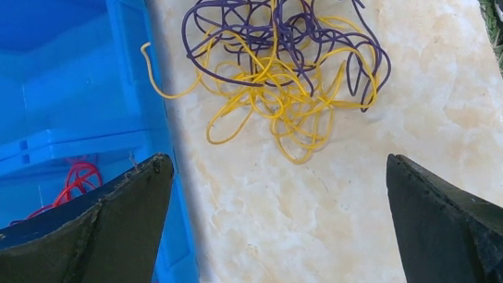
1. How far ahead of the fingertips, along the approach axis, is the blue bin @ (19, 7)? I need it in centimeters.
22.9 centimeters.
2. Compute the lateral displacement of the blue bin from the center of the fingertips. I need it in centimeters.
23.9 centimeters to the left.
